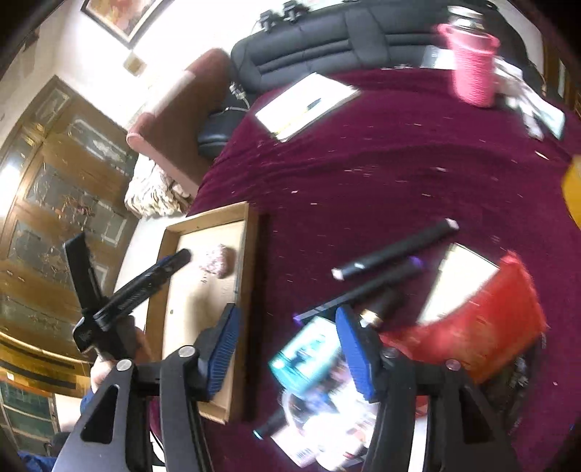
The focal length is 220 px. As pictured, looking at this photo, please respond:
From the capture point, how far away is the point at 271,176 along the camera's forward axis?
370 mm

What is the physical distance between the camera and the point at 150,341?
32.7 cm

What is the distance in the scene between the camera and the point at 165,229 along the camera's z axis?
15.38 inches

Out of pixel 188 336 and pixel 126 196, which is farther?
pixel 126 196

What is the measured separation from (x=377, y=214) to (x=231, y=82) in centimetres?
152.7

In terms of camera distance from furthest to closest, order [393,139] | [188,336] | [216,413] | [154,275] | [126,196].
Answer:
[126,196] → [188,336] → [393,139] → [216,413] → [154,275]

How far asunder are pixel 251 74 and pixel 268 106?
1.030m

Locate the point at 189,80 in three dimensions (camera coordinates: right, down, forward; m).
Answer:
(-0.626, -1.079, 1.010)

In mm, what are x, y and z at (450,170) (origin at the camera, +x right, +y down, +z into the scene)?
(214, -104, 221)

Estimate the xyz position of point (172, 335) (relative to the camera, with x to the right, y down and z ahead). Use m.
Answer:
(-0.202, 0.151, 0.336)

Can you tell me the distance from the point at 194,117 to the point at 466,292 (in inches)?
60.16

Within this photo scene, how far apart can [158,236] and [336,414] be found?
2.363m

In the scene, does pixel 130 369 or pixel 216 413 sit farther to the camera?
pixel 216 413

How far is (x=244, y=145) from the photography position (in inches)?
17.74

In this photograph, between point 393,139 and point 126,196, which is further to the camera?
point 126,196

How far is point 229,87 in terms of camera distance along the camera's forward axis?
1.198m

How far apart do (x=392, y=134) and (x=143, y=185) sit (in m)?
2.305

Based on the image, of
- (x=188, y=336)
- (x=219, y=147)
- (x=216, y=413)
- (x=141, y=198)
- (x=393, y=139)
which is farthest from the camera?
(x=141, y=198)

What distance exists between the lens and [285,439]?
17.0cm

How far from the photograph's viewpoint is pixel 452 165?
221 mm

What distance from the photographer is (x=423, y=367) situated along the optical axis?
66 millimetres

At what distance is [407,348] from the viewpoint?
13.3 centimetres

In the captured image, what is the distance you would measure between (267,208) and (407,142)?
242 mm
